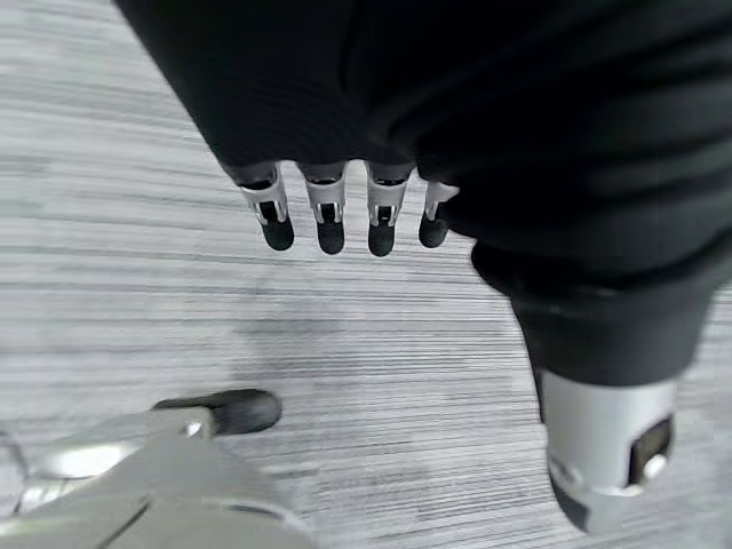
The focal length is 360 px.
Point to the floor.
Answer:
(138, 287)

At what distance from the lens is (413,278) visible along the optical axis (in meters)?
0.685

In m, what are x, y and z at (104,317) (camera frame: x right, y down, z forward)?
(-0.387, 0.031, 0.514)

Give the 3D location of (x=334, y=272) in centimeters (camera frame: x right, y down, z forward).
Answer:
(-7.1, -4.1, 63.4)

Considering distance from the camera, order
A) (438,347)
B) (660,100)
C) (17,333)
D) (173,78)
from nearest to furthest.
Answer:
(660,100) → (173,78) → (17,333) → (438,347)

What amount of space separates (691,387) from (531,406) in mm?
503

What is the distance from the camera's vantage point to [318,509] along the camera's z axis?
57.7 centimetres

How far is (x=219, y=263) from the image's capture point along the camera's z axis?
1.873ft

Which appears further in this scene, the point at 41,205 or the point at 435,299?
the point at 435,299

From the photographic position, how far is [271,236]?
6.92 inches

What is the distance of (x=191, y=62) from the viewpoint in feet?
0.206

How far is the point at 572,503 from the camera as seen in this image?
0.308ft

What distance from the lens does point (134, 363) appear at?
519mm

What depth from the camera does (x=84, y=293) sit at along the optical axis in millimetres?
509

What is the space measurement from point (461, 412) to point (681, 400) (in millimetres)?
622

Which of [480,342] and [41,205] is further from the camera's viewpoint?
[480,342]

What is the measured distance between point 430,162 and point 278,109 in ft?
0.112

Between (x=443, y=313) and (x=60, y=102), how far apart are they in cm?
70.5
